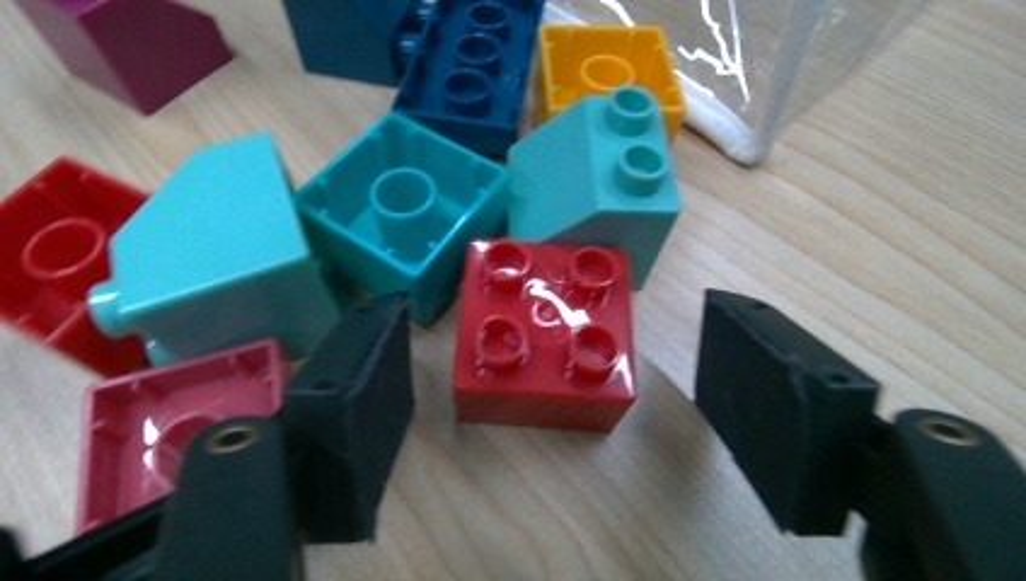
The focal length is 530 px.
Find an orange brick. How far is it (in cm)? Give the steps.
Position in the image: (606, 73)
Edges: (537, 75), (679, 85)
Size in the image = sqrt((679 - 537)**2 + (85 - 75)**2) = 142 px
Physical size ~ 3.4 cm
Depth = focal length * physical size / size in the image = 530 * 3.4 / 142 = 12.7 cm
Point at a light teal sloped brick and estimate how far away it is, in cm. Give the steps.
Position in the image: (594, 175)
Edges: (571, 241), (636, 87)
Size in the image = sqrt((636 - 571)**2 + (241 - 87)**2) = 167 px
Physical size ~ 3.4 cm
Depth = focal length * physical size / size in the image = 530 * 3.4 / 167 = 10.8 cm
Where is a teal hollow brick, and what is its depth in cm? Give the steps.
Position in the image: (402, 223)
Edges: (351, 277), (451, 144)
Size in the image = sqrt((451 - 351)**2 + (277 - 144)**2) = 166 px
Physical size ~ 3.5 cm
Depth = focal length * physical size / size in the image = 530 * 3.5 / 166 = 11.2 cm
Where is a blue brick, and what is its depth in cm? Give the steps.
Position in the image: (468, 66)
Edges: (420, 39), (527, 84)
Size in the image = sqrt((527 - 420)**2 + (84 - 39)**2) = 116 px
Physical size ~ 3.2 cm
Depth = focal length * physical size / size in the image = 530 * 3.2 / 116 = 14.6 cm
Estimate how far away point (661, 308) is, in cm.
12.0
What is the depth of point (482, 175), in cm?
11.2
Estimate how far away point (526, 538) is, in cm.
9.4
